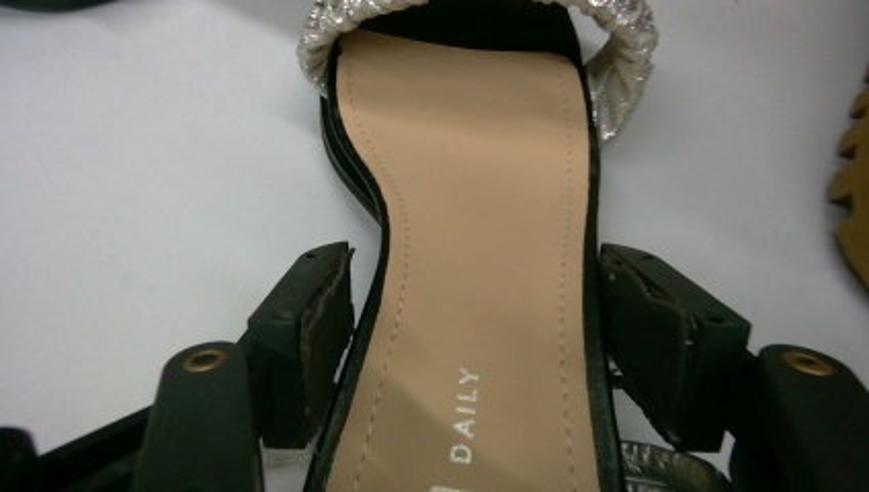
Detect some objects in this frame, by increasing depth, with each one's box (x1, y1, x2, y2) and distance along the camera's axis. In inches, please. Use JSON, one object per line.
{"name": "black object", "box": [240, 244, 353, 449], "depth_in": 3.1}
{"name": "black object", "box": [601, 244, 750, 451], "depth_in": 3.2}

